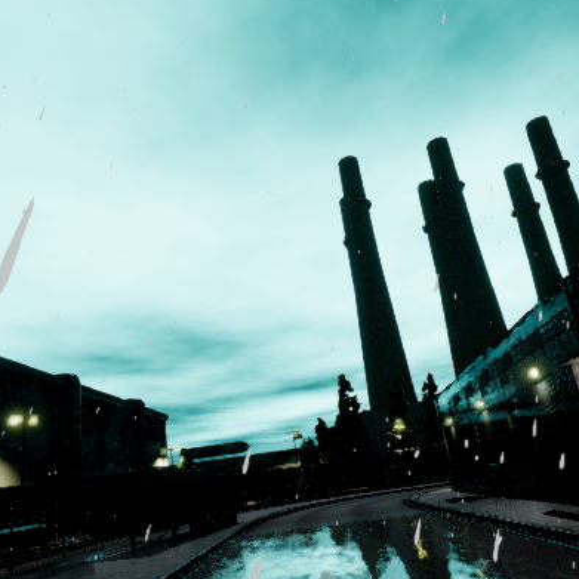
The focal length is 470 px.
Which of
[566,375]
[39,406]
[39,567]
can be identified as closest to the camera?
[566,375]

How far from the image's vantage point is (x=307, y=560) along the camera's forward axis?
47.7ft

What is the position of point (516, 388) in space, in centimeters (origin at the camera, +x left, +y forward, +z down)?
(-1109, 2335, 513)

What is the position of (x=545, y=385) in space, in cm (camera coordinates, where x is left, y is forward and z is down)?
(-1076, 2010, 428)

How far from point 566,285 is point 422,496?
24.7m

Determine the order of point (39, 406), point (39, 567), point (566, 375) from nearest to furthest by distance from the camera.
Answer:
point (566, 375), point (39, 567), point (39, 406)

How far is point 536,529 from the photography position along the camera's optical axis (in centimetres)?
1416

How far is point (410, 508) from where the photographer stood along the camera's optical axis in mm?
29698

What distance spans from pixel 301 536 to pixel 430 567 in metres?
11.6

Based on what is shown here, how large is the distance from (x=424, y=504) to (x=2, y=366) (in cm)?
3570

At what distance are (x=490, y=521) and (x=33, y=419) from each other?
3409cm

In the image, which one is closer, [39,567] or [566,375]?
[566,375]

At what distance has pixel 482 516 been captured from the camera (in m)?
18.7

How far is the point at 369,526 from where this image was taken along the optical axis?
73.1ft

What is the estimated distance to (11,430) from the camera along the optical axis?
39642 mm

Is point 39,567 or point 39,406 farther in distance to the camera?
point 39,406

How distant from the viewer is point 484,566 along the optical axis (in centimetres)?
1079

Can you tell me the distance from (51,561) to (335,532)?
14.4 m

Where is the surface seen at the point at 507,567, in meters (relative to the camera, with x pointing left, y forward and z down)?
(-4.99, 10.38, 6.49)

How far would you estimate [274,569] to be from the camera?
13.6m

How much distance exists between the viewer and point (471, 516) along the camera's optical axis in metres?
19.9

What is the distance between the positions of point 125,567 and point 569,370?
18.1 m
